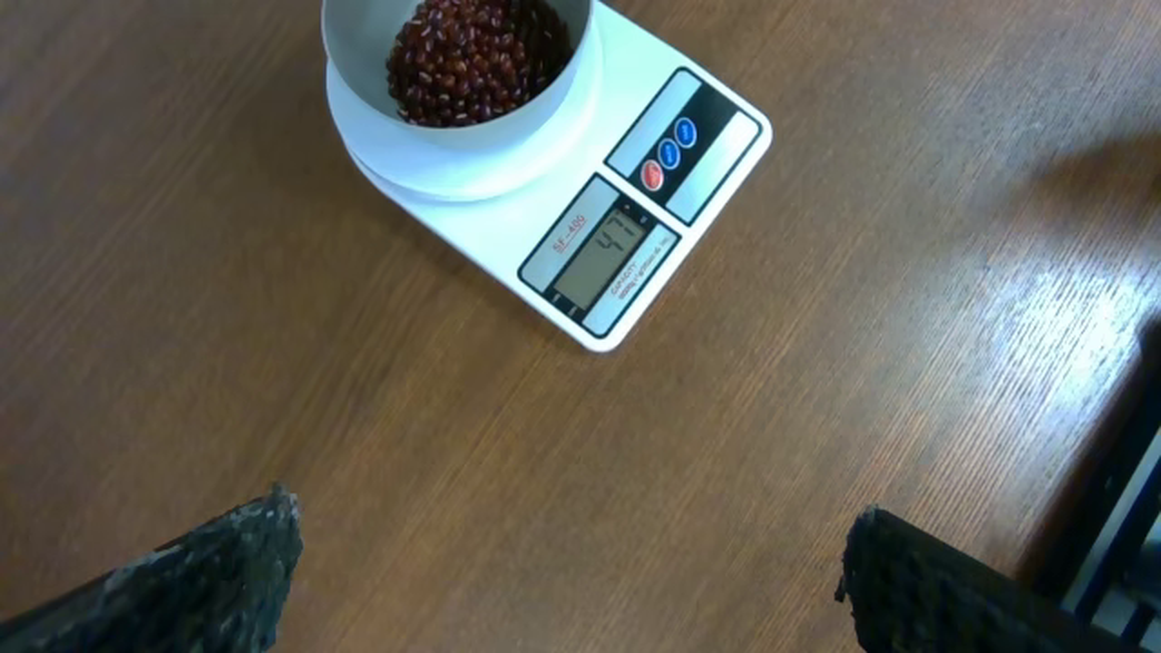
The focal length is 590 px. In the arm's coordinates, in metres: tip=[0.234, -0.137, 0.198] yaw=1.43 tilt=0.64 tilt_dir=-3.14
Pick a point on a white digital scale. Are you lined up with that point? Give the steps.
White digital scale: pixel (624, 236)
Where the gripper would land if lowered vertically: (621, 468)
Offset right in the image: about 0.003 m
Offset up in the image: about 0.116 m
Image right, in the arm's axes = (cos(yaw), sin(yaw)) = (cos(1.43), sin(1.43)) = (0.140, 0.990)
Image up, in the arm's axes = (-sin(yaw), cos(yaw)) = (-0.990, 0.140)
Move = offset right * image right + offset up * image up = 0.003 * (0.140, 0.990) + 0.116 * (-0.990, 0.140) = (-0.114, 0.019) m
Goal = tip + move = (0.234, -0.137) + (-0.114, 0.019) = (0.120, -0.118) m
Length of the move = sqrt((-0.114)^2 + 0.019^2) = 0.116 m
Lined up (within 0.02 m)? 0.116 >= 0.02, so no
